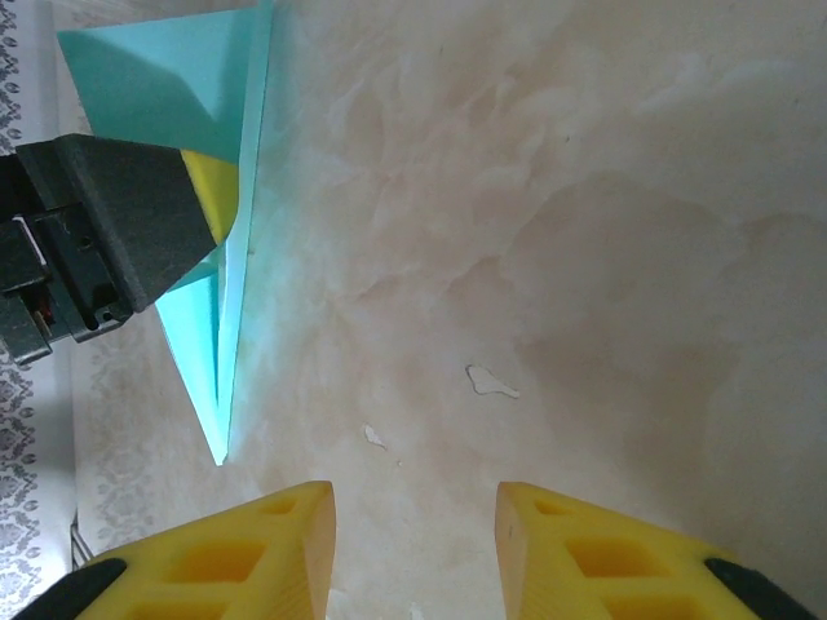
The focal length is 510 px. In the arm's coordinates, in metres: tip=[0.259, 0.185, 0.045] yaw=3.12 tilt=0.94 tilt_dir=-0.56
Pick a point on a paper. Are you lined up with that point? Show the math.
Paper: pixel (176, 83)
Going straight down, the gripper lands at: (535, 466)
Gap right in the image ≈ -0.170 m
Gap up in the image ≈ 0.135 m
Image right, in the arm's axes = (cos(yaw), sin(yaw)) = (cos(3.12), sin(3.12)) = (-1.000, 0.022)
Image up, in the arm's axes = (-sin(yaw), cos(yaw)) = (-0.022, -1.000)
Move = gap right * image right + gap up * image up = -0.170 * (-1.000, 0.022) + 0.135 * (-0.022, -1.000) = (0.167, -0.139) m
Goal = tip + move = (0.259, 0.185) + (0.167, -0.139) = (0.426, 0.046) m
Length of the move = sqrt(0.167^2 + (-0.139)^2) = 0.217 m
Lined up (within 0.02 m)? 0.217 >= 0.02, so no
